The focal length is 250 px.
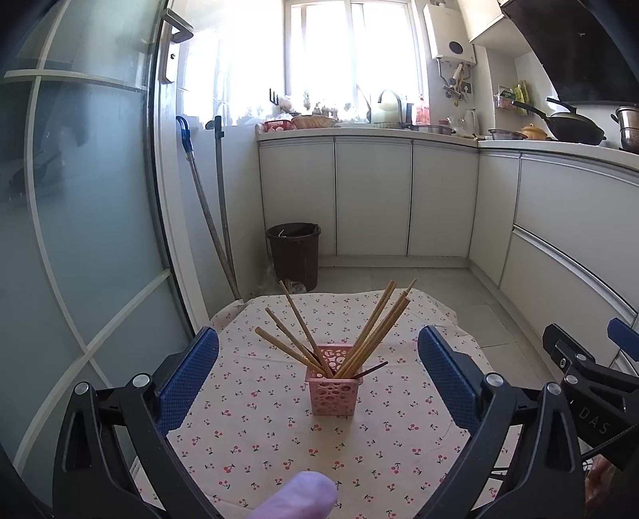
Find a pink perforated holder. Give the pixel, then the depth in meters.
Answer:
[334,386], 0.305 meters

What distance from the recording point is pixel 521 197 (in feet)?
2.452

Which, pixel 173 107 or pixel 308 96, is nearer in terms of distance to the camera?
pixel 173 107

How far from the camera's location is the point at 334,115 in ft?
5.238

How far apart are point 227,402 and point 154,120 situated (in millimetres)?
524

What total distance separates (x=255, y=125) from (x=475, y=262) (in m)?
1.419

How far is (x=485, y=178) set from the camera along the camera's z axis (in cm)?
103.1

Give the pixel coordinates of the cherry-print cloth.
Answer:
[256, 431]

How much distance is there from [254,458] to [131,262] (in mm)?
368

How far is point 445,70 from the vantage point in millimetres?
1231

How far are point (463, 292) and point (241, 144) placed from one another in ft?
4.271

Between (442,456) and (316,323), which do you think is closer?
(442,456)

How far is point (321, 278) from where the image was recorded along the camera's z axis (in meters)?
1.318

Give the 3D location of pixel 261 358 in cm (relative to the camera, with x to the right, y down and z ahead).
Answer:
(-11.8, 19.9, 46.5)

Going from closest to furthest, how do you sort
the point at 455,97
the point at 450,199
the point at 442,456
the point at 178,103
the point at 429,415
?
1. the point at 442,456
2. the point at 429,415
3. the point at 178,103
4. the point at 450,199
5. the point at 455,97

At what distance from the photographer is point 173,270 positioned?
0.433m

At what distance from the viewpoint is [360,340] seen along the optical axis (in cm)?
35.0

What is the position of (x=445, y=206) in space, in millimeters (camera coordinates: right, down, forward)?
(686, -299, 1202)

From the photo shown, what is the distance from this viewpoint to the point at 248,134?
1045 millimetres

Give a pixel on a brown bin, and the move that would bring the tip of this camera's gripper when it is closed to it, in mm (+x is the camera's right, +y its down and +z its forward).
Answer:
(294, 256), offset (-111, -56, 971)
